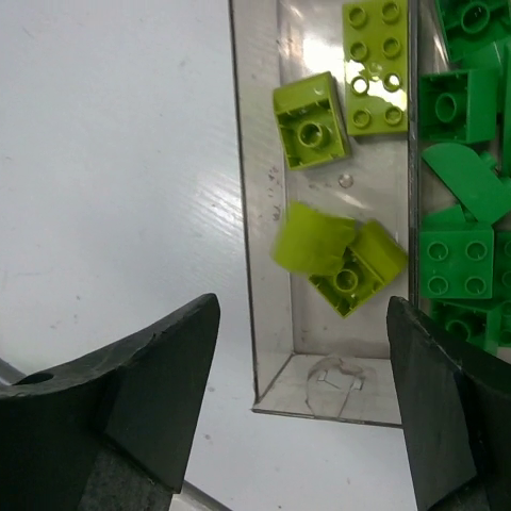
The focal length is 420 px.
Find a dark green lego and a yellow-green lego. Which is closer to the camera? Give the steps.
Dark green lego: at (458, 100), depth: about 19.0 cm
Yellow-green lego: at (303, 103), depth: about 21.4 cm
Comparison: 19.0 < 21.4
Closer to the camera: dark green lego
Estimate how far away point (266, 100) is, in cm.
24.5
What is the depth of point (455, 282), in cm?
18.7
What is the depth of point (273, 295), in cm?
26.8
